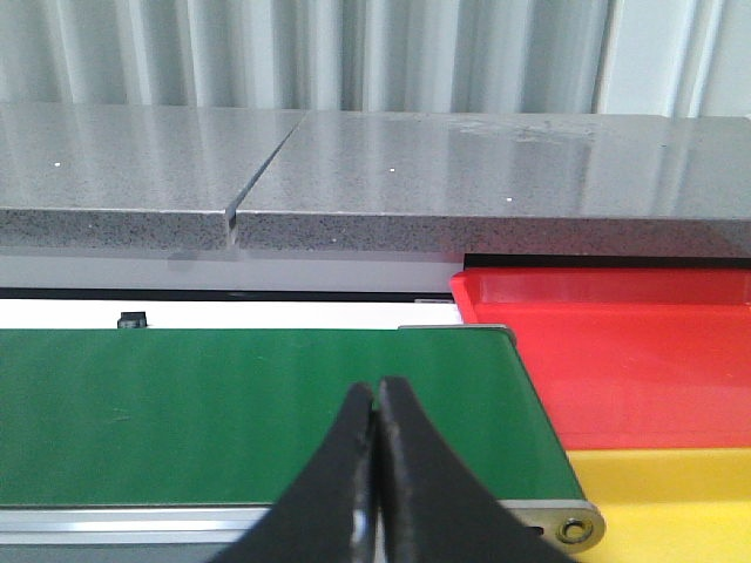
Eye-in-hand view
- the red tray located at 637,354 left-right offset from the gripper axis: Right 218 mm
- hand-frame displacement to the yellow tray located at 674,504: Right 167 mm, then down 167 mm, then forward 157 mm
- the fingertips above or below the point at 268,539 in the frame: Above
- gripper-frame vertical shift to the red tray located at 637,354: Down 163 mm
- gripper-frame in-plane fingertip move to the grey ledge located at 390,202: Right 16 mm, then down 59 mm
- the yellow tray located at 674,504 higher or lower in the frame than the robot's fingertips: Lower
